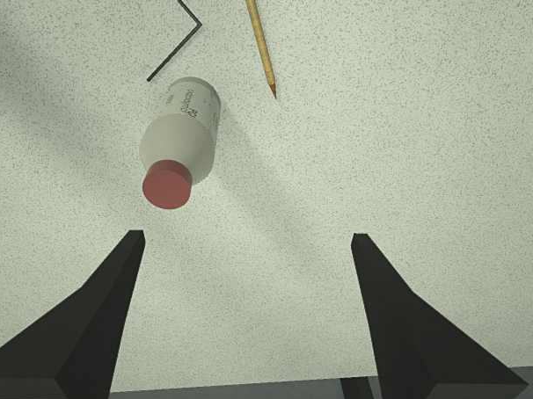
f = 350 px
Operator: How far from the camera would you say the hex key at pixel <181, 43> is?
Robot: Approx. 11.9 inches
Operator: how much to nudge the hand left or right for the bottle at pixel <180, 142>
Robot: 1.8 inches left
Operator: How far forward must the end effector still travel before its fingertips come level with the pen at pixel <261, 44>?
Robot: Approx. 9.7 inches
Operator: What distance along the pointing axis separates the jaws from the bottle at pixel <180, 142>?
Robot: Approx. 5.3 inches
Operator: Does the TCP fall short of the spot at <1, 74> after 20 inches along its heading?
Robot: No
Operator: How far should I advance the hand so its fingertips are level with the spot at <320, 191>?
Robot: Approx. 9.9 inches
